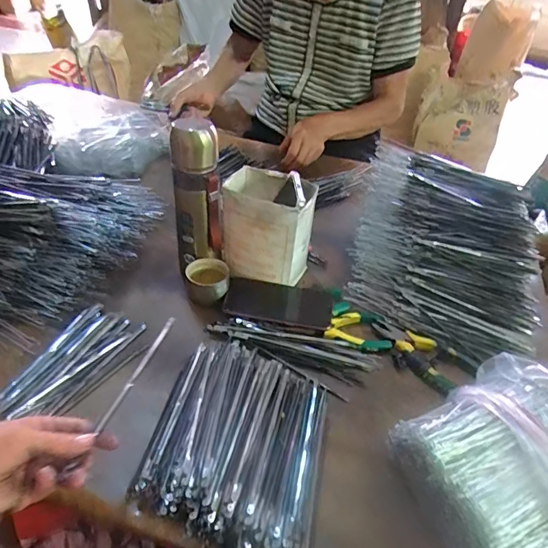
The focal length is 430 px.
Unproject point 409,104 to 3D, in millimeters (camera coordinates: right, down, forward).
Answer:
(649, -808, 2052)

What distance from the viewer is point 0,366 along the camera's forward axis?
0.526 metres

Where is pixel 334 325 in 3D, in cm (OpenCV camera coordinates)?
(8.7, 7.4, 61.3)

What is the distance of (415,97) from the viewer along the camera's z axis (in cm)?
206.6

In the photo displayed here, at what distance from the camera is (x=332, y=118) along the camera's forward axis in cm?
98.3

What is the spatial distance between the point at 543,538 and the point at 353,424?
0.669 ft

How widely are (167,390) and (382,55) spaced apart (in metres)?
0.908

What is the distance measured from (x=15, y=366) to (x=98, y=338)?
0.327 feet

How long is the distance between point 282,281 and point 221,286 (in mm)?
94

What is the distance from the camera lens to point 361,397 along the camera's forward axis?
1.781ft

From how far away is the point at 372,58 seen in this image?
101.6 cm

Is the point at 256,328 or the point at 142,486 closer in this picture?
the point at 142,486

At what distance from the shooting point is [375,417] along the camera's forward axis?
522 millimetres

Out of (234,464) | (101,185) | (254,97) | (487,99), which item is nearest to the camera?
(234,464)

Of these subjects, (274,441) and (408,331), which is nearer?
(274,441)

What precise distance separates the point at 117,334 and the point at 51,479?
0.786ft

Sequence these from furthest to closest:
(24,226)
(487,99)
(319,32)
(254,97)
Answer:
(487,99), (254,97), (319,32), (24,226)

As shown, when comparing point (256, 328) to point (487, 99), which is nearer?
point (256, 328)

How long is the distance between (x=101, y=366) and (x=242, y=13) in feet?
3.084

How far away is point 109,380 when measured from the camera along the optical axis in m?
0.530

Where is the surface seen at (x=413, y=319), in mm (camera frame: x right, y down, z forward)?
(199, 65, 612)

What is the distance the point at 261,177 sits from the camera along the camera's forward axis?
643mm

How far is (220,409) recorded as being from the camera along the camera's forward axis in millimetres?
472
